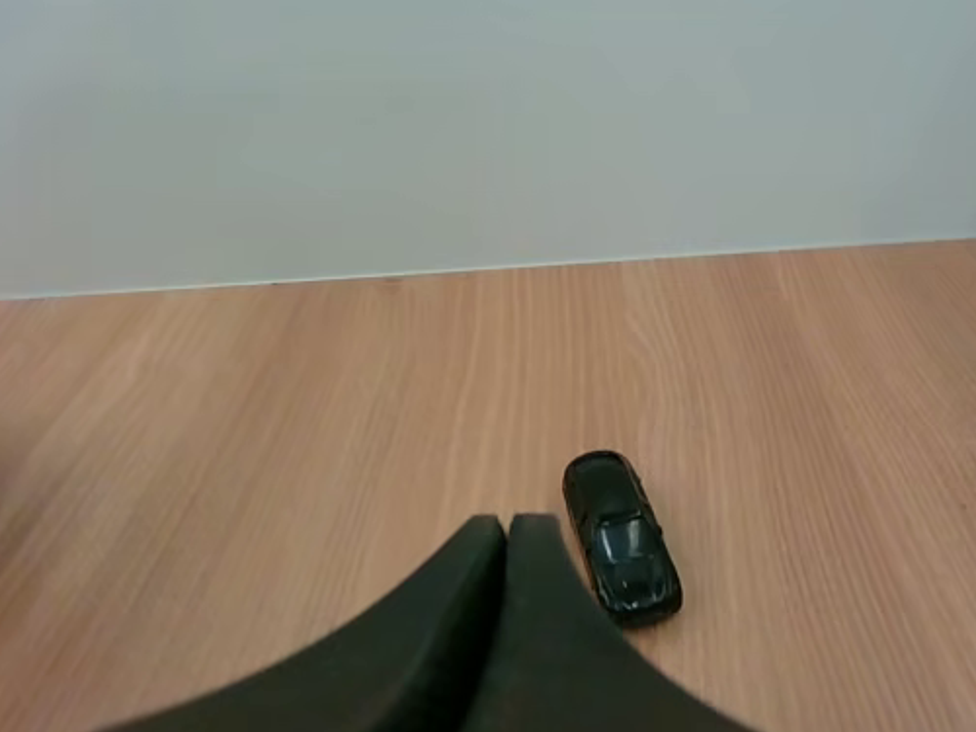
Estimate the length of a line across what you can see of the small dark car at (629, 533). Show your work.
True size ≈ 2.8 cm
Endpoints: (581, 550), (659, 524)
Apparent size = sqrt((659 - 581)^2 + (550 - 524)^2) = 82 px
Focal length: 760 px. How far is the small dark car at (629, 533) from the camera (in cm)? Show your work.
Depth = focal length * true size / apparent size = 760 * 2.8 / 82 = 26.0 cm
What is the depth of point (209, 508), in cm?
29.8
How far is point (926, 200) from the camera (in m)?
0.423
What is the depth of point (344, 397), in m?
0.352
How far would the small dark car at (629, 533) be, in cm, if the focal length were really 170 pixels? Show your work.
Depth = focal length * true size / apparent size = 170 * 2.8 / 82 = 5.8 cm
